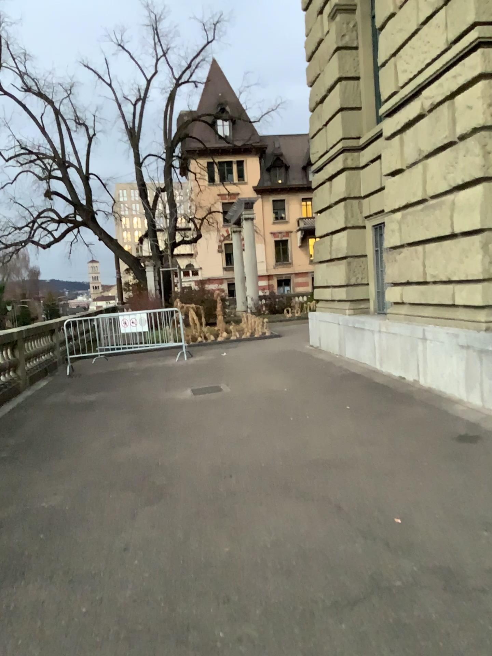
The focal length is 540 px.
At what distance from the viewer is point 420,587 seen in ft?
8.07

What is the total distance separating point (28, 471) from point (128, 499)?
4.20 ft

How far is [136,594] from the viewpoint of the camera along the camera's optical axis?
2.64 m

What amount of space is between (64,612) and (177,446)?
2383 millimetres

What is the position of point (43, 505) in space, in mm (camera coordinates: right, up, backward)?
(-1433, -1310, -3861)

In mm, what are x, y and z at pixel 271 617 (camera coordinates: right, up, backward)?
(115, -1279, -2338)

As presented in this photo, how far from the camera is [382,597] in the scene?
2.41 m

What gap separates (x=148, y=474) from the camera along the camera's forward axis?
4273 millimetres

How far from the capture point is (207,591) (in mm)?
2584

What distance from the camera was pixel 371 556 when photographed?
9.03 ft

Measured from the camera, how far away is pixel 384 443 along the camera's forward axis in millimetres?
4477

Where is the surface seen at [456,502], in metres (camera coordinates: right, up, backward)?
(1.28, -1.10, -3.28)

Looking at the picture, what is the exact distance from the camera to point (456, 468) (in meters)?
3.80

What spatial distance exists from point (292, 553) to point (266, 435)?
84.0 inches

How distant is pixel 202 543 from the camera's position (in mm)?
3068
